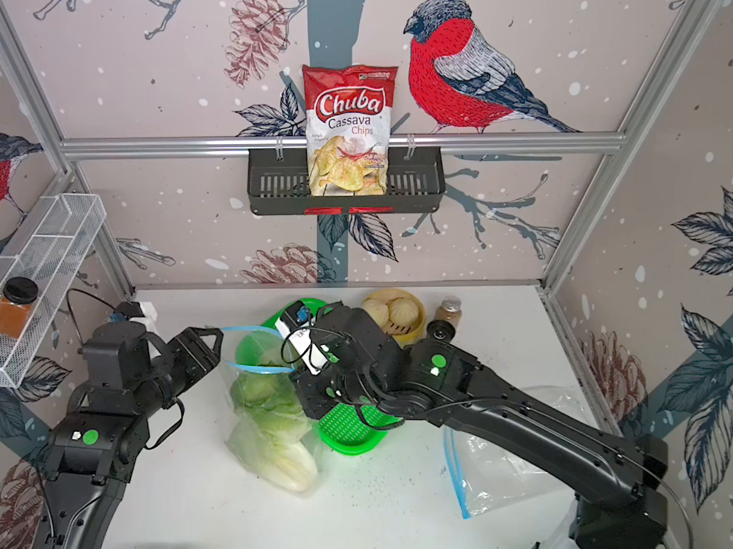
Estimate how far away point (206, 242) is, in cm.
117.8
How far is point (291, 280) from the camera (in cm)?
127.4
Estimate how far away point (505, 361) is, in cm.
107.7
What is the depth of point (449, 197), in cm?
110.7
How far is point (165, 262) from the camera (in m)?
1.225
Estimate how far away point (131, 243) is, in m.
1.179
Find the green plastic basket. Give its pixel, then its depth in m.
(346, 429), 0.954 m
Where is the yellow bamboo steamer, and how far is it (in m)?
(403, 333), 1.097 m
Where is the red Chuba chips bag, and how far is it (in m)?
(347, 108), 0.867 m
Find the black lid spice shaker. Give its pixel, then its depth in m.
(438, 330), 0.982 m
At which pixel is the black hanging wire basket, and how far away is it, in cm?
(278, 179), 96.7 cm
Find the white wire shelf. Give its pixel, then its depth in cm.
(49, 251), 87.2 cm
